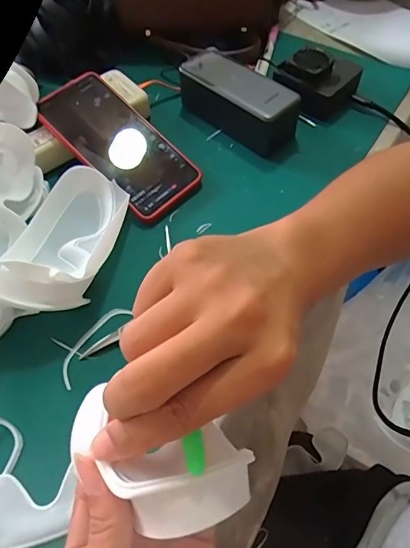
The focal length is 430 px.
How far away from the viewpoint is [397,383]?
29.09 inches

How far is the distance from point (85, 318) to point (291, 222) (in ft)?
0.624

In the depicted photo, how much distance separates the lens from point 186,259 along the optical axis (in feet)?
0.616

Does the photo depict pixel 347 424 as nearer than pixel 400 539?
No

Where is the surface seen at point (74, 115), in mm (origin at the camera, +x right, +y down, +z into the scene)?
(-129, -157, 422)

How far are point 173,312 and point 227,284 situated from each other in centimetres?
2.5

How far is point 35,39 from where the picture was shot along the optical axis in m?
0.482

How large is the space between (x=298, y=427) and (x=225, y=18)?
0.526 meters

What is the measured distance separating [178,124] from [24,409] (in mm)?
316

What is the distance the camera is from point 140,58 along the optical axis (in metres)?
0.528

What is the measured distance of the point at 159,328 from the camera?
176 millimetres

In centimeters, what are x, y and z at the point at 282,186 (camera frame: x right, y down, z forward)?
(7.6, -8.6, 41.8)

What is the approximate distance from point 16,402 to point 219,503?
0.630 feet

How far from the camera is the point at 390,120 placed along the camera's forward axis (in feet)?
1.489

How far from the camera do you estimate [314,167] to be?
0.430 metres

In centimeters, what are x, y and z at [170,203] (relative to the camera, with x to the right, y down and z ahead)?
(-3.2, -6.6, 40.3)

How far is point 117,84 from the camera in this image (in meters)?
0.456

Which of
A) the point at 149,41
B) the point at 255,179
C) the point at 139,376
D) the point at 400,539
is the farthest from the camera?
the point at 149,41

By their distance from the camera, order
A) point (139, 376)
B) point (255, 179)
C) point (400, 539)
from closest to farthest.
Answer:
point (139, 376) → point (400, 539) → point (255, 179)

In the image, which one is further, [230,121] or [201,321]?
[230,121]

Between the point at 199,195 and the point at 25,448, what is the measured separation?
254 mm

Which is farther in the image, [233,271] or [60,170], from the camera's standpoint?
[60,170]

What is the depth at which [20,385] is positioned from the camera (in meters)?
0.325
